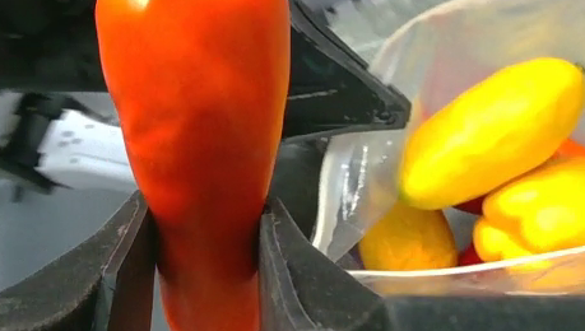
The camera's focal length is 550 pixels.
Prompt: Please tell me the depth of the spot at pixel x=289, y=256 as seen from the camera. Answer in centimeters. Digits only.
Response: 10.0

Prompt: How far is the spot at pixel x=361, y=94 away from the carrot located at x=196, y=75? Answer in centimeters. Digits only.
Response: 18.5

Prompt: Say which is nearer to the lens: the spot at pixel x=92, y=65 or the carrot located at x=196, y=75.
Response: carrot located at x=196, y=75

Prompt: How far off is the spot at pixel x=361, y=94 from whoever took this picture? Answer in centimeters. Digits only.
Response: 27.7

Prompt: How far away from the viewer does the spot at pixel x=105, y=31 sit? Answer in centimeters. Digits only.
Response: 10.2

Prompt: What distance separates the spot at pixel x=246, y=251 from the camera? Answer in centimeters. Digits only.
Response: 13.3

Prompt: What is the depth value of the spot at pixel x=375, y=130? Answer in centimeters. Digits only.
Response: 29.5

